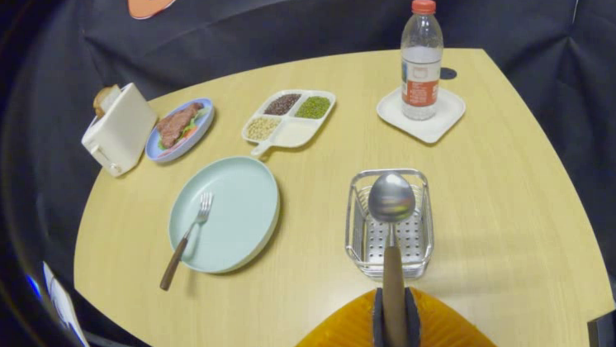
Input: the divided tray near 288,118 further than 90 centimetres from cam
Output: Nope
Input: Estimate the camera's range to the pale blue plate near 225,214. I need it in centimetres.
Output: 40.5 centimetres
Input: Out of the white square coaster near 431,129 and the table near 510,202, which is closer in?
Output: The table
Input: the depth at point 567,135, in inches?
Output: 22.3 inches
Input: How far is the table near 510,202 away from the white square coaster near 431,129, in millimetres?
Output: 186 millimetres
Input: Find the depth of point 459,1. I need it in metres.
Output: 0.518 metres
